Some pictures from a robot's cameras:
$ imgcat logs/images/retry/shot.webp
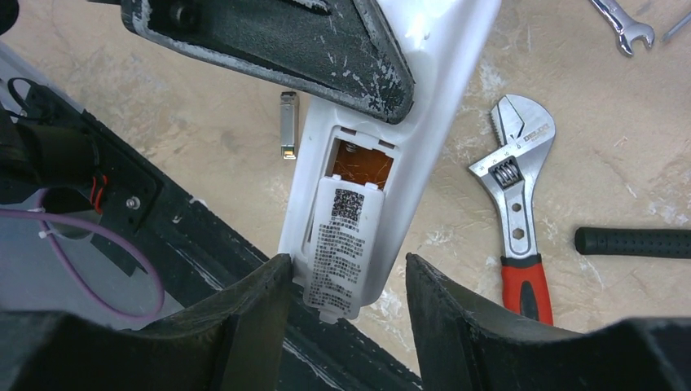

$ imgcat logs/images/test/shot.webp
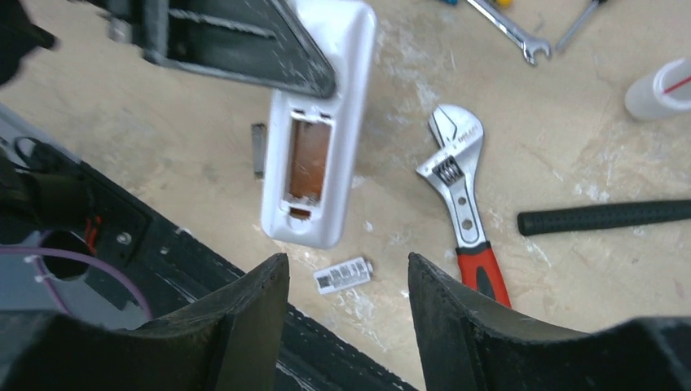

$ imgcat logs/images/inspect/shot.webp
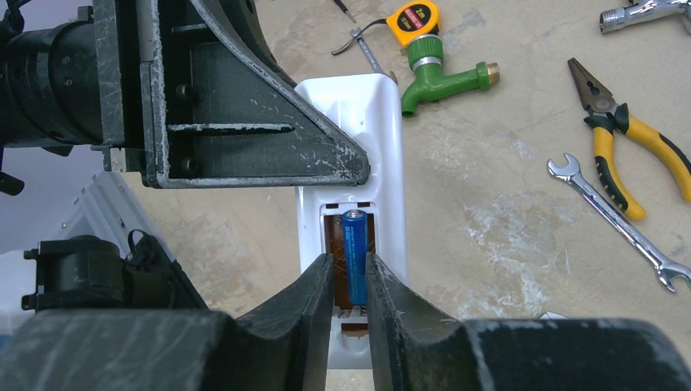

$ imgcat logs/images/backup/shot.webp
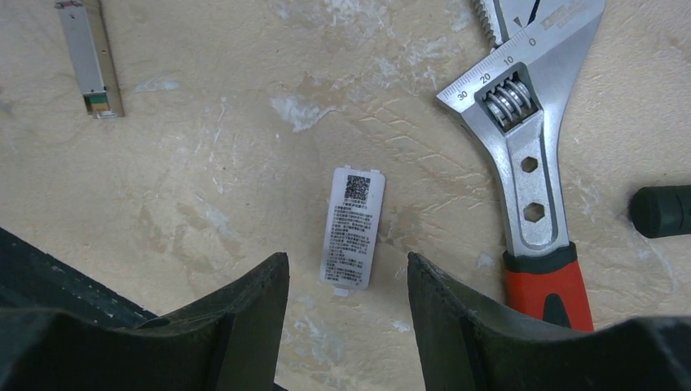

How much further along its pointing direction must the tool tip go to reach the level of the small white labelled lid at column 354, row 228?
roughly 2.3 centimeters
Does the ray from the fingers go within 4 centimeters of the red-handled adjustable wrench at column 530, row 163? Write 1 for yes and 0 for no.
0
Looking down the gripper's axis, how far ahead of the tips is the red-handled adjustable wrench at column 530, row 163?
roughly 2.9 centimeters
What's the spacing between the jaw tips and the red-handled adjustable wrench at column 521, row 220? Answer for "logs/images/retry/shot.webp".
roughly 18.1 centimeters
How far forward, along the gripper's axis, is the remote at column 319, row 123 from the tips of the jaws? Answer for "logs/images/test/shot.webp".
roughly 7.1 centimeters
